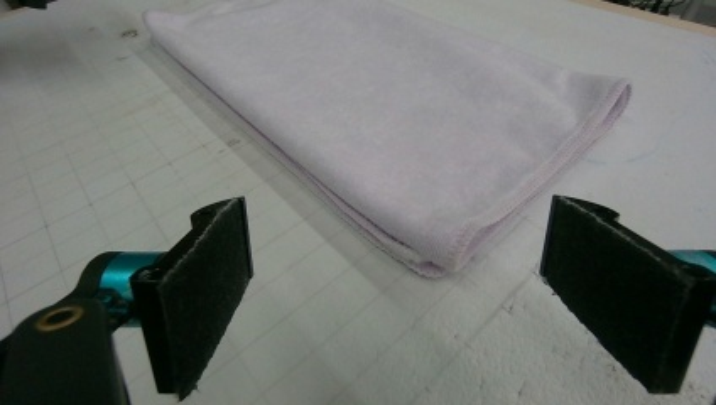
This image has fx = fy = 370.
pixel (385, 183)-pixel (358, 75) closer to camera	Pixel (385, 183).
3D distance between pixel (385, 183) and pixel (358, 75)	11.9 cm.
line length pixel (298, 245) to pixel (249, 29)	26.4 cm.
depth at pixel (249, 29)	35.1 cm.
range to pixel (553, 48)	29.4 cm.
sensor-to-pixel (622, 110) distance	23.2 cm.
